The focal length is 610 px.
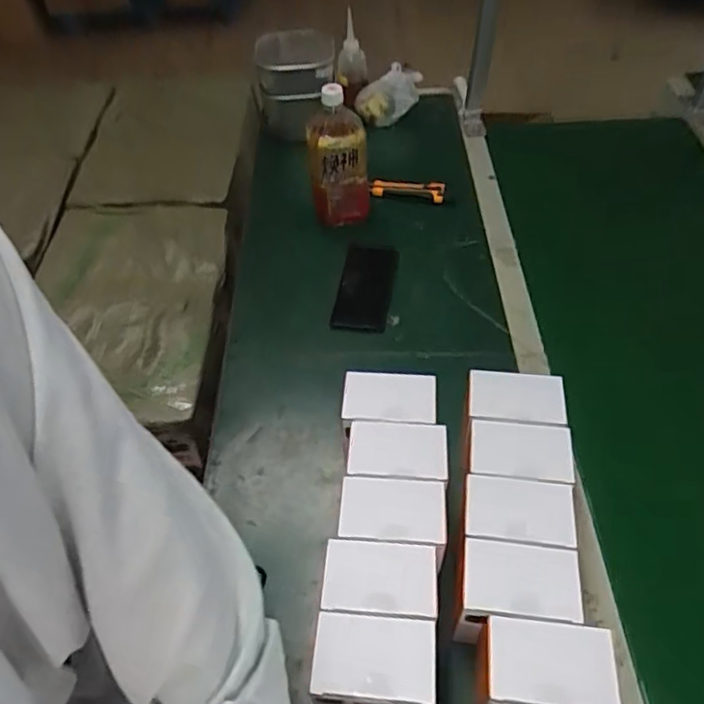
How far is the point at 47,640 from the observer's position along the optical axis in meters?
0.315

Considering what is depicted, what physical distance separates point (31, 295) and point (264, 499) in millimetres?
475

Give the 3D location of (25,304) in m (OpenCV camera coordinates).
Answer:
(-0.153, -0.022, 0.286)

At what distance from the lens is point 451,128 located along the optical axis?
1.083 meters

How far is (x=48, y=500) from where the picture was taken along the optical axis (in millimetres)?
297

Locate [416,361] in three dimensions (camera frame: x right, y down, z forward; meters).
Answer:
(0.089, 0.013, 0.850)

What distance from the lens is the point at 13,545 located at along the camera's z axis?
0.909ft

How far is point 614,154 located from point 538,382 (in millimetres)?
723

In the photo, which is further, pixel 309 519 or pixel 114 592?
pixel 309 519

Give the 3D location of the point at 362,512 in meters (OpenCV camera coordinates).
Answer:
(0.010, 0.151, 0.577)

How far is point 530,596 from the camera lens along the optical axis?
20.50 inches

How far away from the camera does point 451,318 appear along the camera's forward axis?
34.39 inches

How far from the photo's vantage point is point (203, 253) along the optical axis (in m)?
1.119

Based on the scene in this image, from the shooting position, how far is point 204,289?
1.098 metres

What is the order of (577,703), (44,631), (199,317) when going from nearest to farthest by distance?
1. (44,631)
2. (577,703)
3. (199,317)

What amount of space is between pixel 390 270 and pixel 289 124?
373 mm

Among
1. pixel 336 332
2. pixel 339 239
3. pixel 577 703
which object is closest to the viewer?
pixel 577 703

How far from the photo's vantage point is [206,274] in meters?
1.113

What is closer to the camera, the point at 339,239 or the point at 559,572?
the point at 559,572

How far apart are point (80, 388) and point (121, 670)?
0.564 ft

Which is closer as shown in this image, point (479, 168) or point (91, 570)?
point (91, 570)

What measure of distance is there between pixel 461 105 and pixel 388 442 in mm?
828

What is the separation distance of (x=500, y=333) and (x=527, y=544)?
36.6cm
